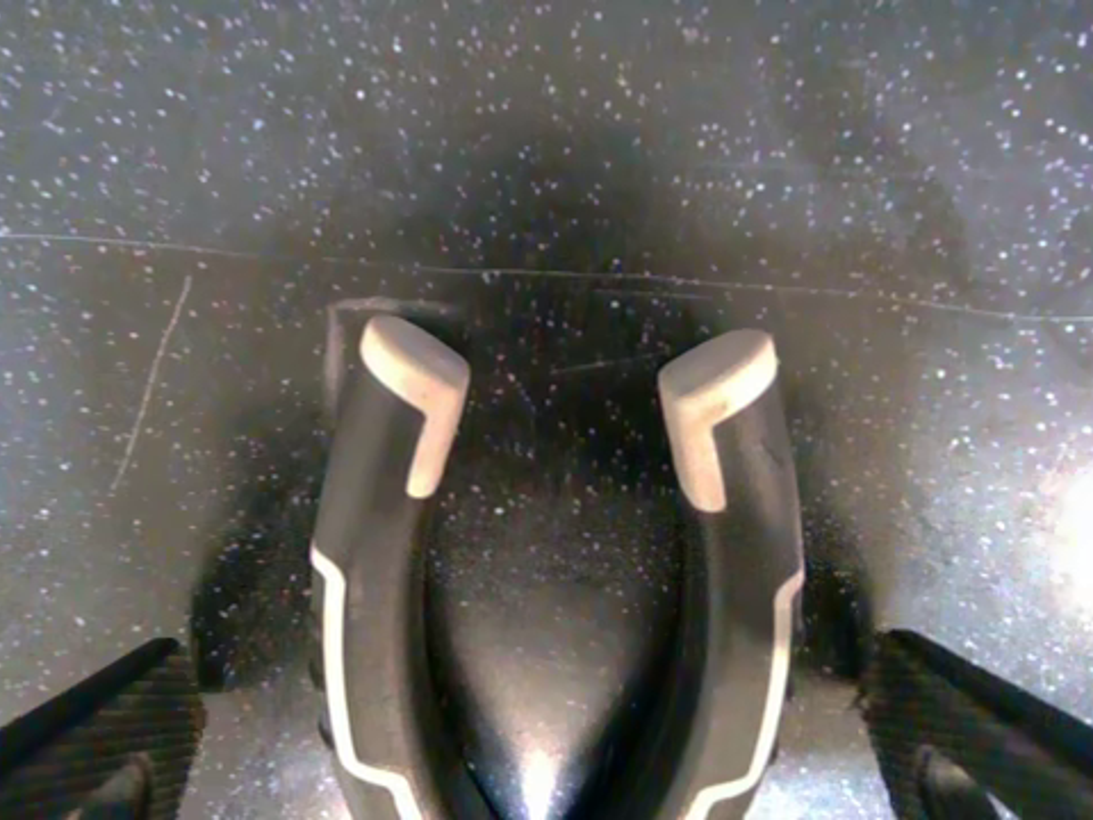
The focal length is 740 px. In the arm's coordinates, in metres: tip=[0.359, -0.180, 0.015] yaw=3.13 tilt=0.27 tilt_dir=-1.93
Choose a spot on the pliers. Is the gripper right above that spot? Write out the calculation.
Pliers: at (691, 775)
Going straight down, the gripper lands at: (515, 670)
Offset right in the image ~ 0.020 m
Offset up in the image ~ -0.005 m
Image right, in the arm's axes = (cos(yaw), sin(yaw)) = (cos(3.13), sin(3.13)) = (-1.000, 0.012)
Image up, in the arm's axes = (-sin(yaw), cos(yaw)) = (-0.012, -1.000)
Move = offset right * image right + offset up * image up = 0.020 * (-1.000, 0.012) + (-0.005) * (-0.012, -1.000) = (-0.020, 0.005) m
Target = tip + move = (0.359, -0.180) + (-0.020, 0.005) = (0.339, -0.175) m
Length of the move = sqrt((-0.020)**2 + 0.005**2) = 0.021 m
Lined up (within 0.02 m)? 0.021 >= 0.02, so no
